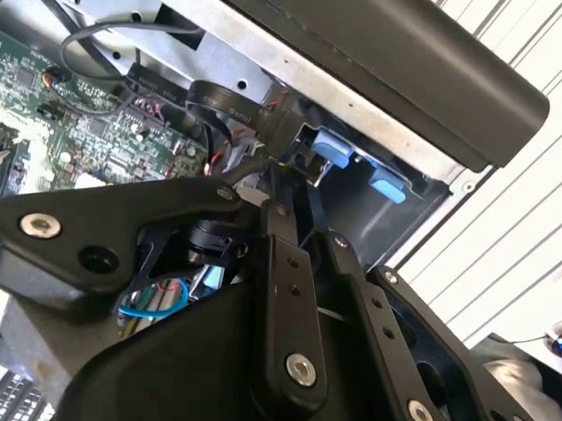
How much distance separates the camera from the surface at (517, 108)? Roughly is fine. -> 0.14 meters.
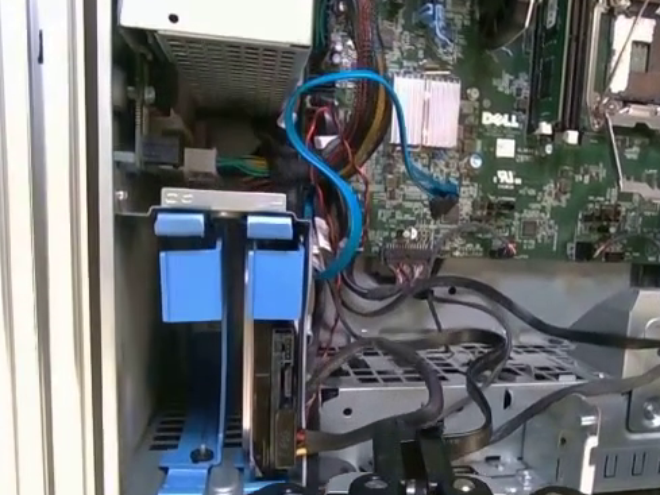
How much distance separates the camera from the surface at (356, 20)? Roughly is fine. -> 0.27 meters.
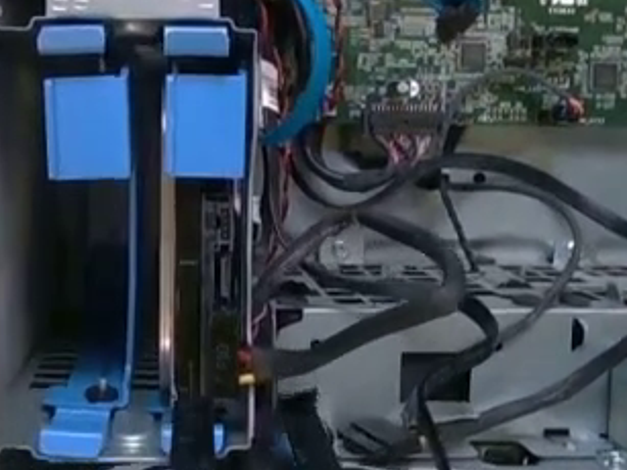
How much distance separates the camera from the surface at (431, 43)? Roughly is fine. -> 0.35 meters.
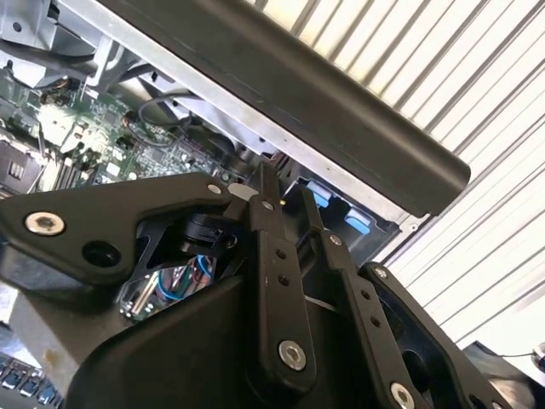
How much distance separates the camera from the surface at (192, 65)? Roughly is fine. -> 0.17 meters.
